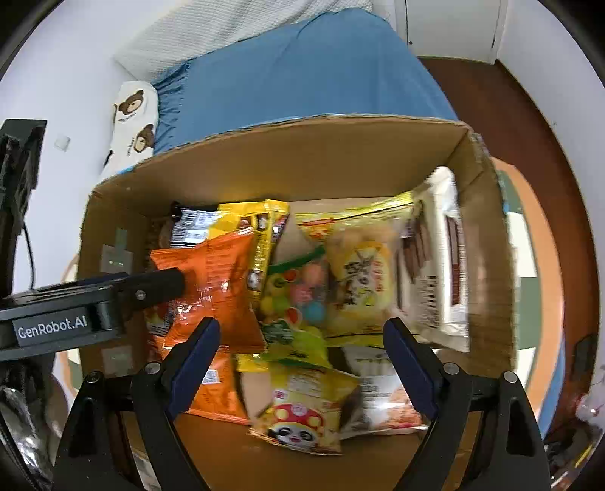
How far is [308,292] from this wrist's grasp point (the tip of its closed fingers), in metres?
0.04

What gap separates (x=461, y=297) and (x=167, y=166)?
22.3 centimetres

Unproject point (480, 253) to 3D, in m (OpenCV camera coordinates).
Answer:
(0.109, -0.001, 0.112)

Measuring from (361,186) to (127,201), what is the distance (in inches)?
9.03

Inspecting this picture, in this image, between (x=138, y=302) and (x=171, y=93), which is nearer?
(x=138, y=302)

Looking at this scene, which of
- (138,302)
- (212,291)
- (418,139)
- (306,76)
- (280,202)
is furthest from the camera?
(306,76)

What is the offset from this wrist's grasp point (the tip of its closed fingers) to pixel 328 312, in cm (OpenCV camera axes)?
(1.9, 0.5, 3.6)

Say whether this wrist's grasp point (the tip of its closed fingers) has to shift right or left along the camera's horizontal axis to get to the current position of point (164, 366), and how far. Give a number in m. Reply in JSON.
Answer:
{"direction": "left", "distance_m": 0.052}

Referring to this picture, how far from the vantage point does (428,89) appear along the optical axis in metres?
0.51

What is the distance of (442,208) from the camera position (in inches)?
4.89

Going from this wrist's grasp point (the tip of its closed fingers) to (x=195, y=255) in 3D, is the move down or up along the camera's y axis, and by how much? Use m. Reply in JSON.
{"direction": "up", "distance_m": 0.037}

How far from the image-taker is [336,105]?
590 mm

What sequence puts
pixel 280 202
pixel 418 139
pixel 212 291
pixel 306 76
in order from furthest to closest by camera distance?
pixel 306 76 → pixel 280 202 → pixel 212 291 → pixel 418 139

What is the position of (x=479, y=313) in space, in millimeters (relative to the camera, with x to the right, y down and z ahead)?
(112, 36, 113)

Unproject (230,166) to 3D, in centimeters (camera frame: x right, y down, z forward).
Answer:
(-5.0, -6.3, 15.2)

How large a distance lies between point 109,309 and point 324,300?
0.450 feet

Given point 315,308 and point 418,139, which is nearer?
point 418,139

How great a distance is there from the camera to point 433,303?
0.429 ft

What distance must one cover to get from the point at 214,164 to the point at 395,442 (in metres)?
0.28

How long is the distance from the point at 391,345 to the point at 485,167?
0.11 metres

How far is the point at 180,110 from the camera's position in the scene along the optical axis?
81.4cm

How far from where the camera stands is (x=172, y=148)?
130 mm

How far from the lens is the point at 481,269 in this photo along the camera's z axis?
0.11m

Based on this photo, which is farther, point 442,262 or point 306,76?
point 306,76

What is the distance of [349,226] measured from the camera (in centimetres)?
16.0

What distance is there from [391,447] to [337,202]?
0.762 ft

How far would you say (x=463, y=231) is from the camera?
0.13 m
